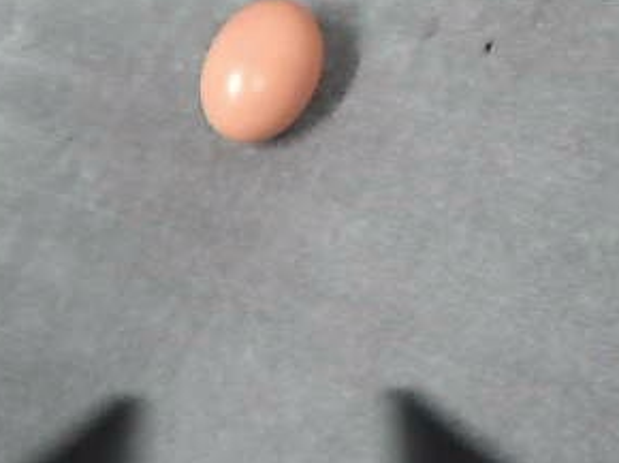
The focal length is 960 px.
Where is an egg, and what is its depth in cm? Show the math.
Location: (265, 60)
Edge pixels: (233, 140), (289, 1)
Size in the image = sqrt((289 - 233)^2 + (140 - 1)^2) = 150 px
Real size ≈ 5.7 cm
Distance = focal length * real size / size in the image = 960 * 5.7 / 150 = 36.5 cm
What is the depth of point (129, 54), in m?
0.416
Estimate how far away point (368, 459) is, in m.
0.315
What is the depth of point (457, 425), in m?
0.310
